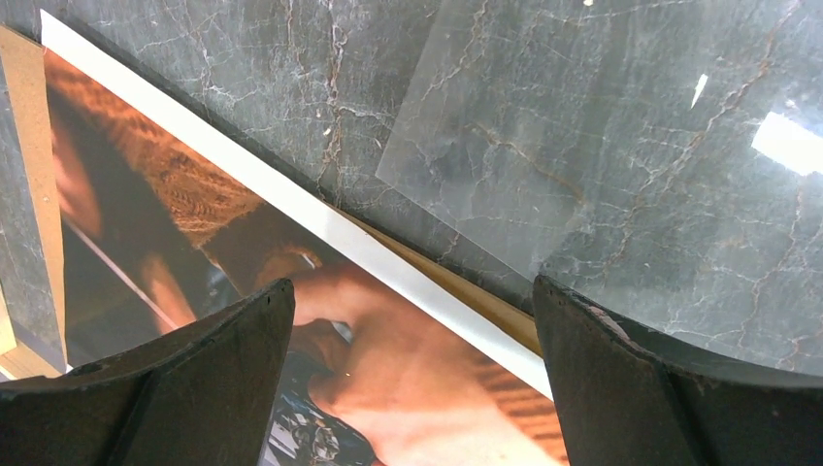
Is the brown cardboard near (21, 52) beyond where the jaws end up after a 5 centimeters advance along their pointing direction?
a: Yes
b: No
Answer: a
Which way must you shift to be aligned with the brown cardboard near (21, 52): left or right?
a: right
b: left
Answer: b
